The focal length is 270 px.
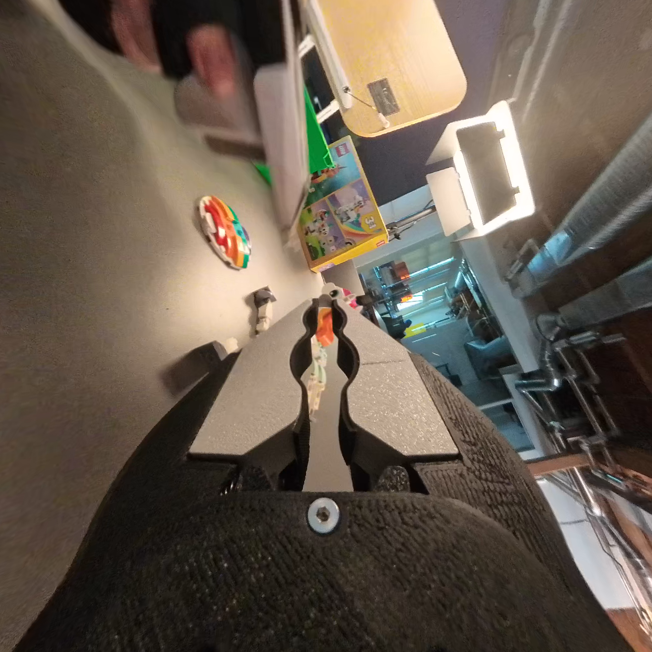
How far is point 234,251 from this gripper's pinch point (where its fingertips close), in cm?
11.7

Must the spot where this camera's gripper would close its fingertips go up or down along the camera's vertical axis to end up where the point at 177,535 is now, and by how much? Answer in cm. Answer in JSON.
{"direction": "down", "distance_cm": 5.0}

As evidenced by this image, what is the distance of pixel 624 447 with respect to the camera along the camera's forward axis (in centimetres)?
355.1

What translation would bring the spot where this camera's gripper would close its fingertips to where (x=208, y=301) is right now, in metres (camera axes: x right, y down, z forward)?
(-0.079, -0.003, 0.032)

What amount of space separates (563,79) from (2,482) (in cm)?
422.4

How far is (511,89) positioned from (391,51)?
1.618m

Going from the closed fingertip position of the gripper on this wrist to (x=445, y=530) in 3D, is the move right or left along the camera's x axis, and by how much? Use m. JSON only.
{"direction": "right", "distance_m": 0.021}

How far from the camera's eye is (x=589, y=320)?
308.8cm

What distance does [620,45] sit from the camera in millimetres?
2090

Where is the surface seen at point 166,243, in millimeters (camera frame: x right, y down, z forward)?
(-97, -50, 167)

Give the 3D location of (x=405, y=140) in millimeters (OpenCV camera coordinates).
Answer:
(531, -1231, 1818)

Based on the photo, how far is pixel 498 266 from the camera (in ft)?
15.779

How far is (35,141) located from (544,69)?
368.5 centimetres

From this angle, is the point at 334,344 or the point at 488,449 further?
the point at 334,344

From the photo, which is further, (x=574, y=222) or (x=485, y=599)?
(x=574, y=222)

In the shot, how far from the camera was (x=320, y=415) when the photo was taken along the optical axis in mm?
295

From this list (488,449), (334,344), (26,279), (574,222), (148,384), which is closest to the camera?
(488,449)

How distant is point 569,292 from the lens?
3836 mm

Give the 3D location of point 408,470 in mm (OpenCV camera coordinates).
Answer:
(19, 33, 62)

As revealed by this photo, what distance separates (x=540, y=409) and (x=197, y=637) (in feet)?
19.751

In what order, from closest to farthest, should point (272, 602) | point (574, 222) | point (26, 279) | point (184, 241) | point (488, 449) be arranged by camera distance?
point (272, 602) < point (488, 449) < point (26, 279) < point (184, 241) < point (574, 222)

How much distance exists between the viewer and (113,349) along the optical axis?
0.114m

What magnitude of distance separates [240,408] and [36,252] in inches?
3.95

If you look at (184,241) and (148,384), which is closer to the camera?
(148,384)

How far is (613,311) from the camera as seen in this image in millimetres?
2705

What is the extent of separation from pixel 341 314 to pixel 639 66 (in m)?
3.588

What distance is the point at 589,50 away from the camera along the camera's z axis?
2.305 m
